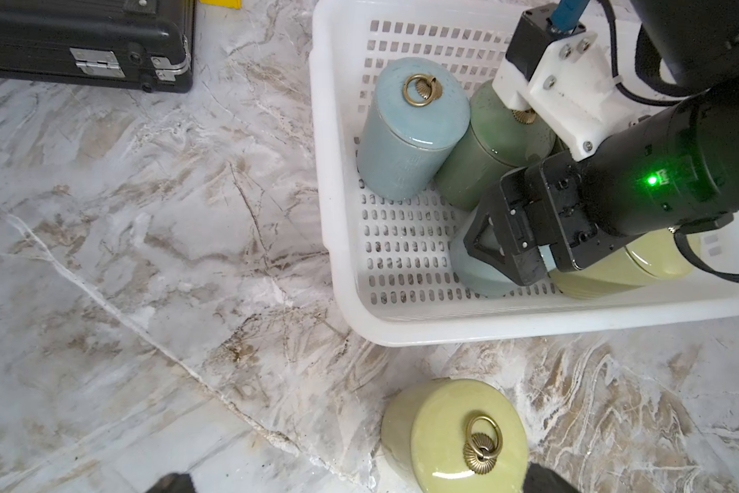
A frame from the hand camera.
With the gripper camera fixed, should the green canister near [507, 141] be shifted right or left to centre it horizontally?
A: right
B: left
B: left

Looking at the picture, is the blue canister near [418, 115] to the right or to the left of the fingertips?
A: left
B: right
B: right

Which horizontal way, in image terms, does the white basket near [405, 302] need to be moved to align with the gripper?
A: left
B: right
A: left

